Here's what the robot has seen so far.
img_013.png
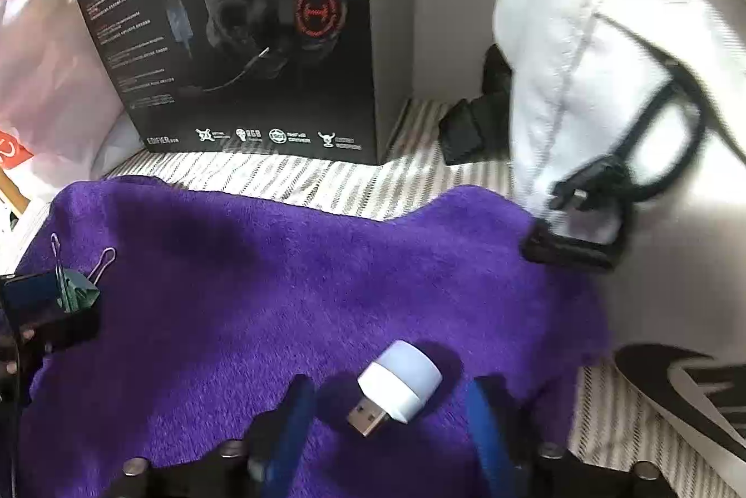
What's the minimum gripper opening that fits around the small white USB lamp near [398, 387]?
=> 24 mm
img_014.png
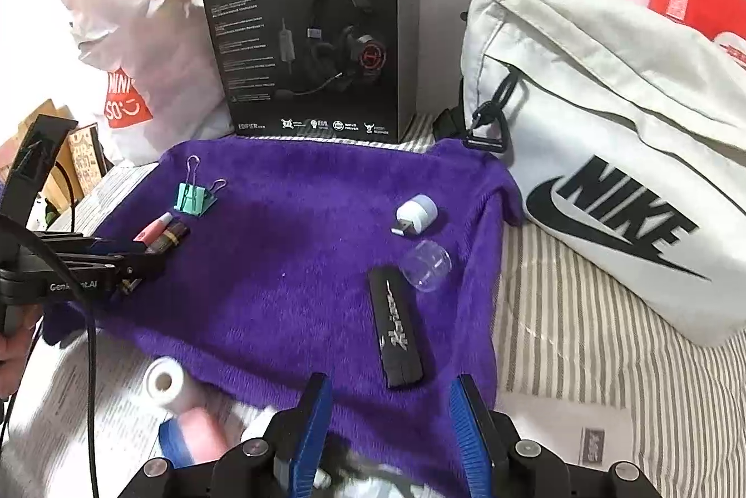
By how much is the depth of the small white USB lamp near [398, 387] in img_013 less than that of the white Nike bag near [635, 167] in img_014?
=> 47 mm
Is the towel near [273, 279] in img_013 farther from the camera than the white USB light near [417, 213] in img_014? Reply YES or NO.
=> NO
